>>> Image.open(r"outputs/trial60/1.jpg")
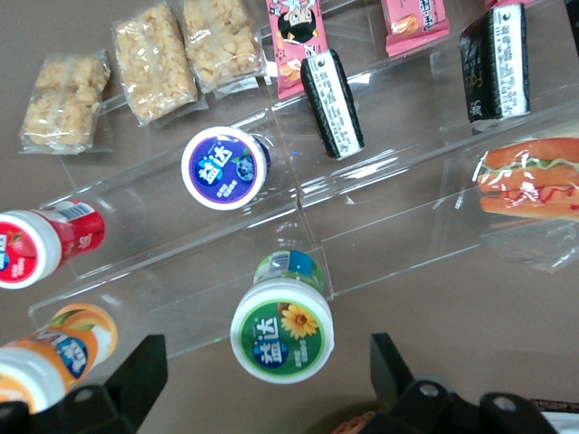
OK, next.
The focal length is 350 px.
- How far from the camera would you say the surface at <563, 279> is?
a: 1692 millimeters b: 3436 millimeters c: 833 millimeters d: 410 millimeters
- d
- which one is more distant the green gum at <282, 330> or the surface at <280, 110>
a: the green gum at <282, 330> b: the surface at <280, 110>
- b
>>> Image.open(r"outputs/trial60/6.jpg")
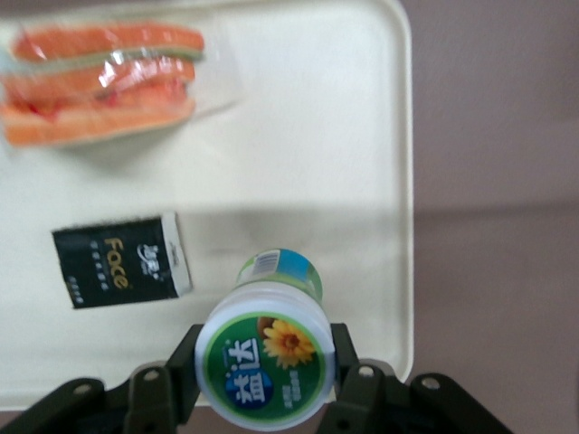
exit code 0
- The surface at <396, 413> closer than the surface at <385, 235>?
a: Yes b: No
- a
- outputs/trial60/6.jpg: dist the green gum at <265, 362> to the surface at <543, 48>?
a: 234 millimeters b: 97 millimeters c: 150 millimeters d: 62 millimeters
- a
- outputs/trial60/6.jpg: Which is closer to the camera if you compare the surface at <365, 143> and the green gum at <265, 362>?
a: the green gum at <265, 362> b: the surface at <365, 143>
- a
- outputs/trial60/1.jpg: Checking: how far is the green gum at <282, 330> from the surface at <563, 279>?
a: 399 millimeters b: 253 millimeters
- a
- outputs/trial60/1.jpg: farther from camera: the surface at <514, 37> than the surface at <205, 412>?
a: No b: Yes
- a
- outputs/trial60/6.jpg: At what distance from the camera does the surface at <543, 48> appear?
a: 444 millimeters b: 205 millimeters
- b
